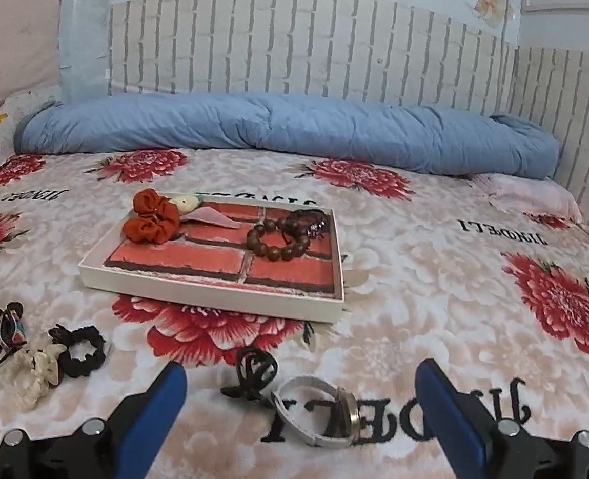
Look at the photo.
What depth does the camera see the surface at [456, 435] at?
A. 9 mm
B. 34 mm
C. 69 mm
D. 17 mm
C. 69 mm
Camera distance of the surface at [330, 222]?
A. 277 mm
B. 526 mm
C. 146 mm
B. 526 mm
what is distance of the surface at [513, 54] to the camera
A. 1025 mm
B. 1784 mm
A. 1025 mm
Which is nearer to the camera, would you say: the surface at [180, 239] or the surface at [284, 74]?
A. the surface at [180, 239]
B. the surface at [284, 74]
A. the surface at [180, 239]
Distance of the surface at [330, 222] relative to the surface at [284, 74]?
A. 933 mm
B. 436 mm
A. 933 mm
